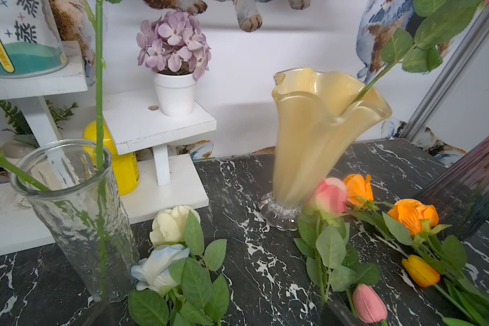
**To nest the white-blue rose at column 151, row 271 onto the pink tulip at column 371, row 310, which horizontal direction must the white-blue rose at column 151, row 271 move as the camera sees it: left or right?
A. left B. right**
B

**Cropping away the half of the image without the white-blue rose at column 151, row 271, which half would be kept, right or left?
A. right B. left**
B

